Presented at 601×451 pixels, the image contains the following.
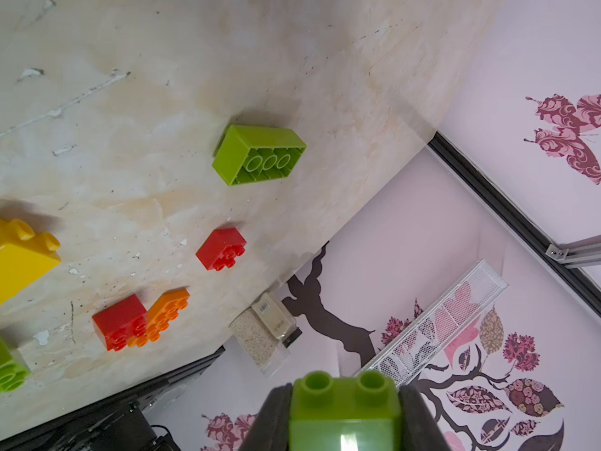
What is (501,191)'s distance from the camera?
0.717 metres

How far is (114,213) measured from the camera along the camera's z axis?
19.2cm

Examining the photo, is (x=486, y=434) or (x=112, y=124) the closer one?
(x=112, y=124)

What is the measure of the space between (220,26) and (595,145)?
60.0 cm

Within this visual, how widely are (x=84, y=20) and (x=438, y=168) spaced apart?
2.641 feet

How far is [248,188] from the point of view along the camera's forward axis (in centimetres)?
27.8

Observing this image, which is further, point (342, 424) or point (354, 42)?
point (354, 42)

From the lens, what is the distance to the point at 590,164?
18.69 inches

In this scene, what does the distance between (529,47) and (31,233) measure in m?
0.605

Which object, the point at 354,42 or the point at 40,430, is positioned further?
the point at 40,430

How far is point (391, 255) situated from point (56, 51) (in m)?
0.732

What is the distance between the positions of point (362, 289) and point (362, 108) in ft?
1.713

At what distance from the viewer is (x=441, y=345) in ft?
2.292

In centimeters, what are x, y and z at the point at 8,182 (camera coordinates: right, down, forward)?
(-11.6, -1.6, 14.1)

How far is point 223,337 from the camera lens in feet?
2.213

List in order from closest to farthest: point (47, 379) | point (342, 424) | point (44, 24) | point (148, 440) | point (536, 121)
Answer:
point (342, 424), point (44, 24), point (47, 379), point (148, 440), point (536, 121)

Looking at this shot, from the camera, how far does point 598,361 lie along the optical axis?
25.14 inches

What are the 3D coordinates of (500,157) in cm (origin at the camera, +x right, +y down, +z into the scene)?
(45.2, -14.3, 64.2)

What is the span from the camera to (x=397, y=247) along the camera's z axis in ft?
2.508

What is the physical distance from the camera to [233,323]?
0.625m

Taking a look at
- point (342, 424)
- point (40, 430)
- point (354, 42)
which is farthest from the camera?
point (40, 430)

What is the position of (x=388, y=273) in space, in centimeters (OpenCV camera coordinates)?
(22.7, 11.3, 75.7)

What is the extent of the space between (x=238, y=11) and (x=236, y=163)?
0.252ft
